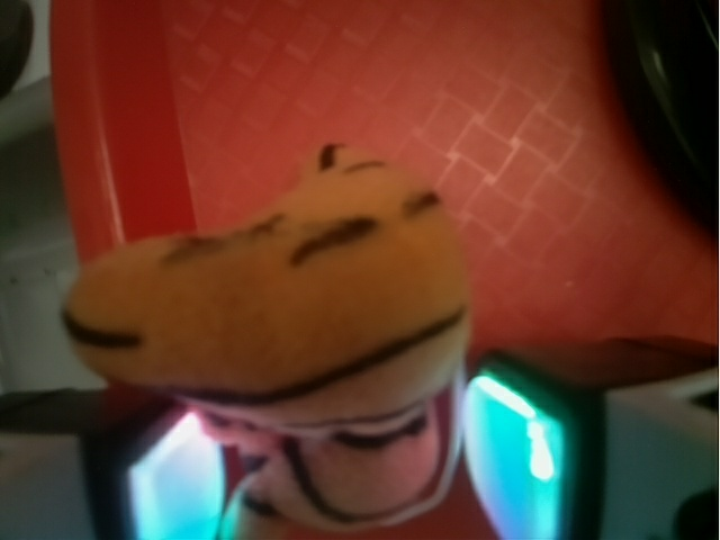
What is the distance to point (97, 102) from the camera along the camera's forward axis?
0.059 metres

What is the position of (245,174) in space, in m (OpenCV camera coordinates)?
(-0.019, -0.020, 0.073)

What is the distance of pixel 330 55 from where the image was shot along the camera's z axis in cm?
6.9

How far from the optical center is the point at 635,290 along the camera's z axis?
6.6cm

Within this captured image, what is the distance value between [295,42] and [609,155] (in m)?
0.062

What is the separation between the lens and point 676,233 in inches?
2.50

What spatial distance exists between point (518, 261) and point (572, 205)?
14 millimetres

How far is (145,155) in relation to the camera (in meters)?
0.066

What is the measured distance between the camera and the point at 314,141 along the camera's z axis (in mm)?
71

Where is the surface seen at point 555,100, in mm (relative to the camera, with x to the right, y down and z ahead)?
(39, -32, 65)

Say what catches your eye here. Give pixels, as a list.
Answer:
- tiger (281, 338)

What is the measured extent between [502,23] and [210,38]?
56 mm

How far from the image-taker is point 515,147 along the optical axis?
0.066m

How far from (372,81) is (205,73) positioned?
0.034m

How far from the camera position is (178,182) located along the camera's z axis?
7.2cm
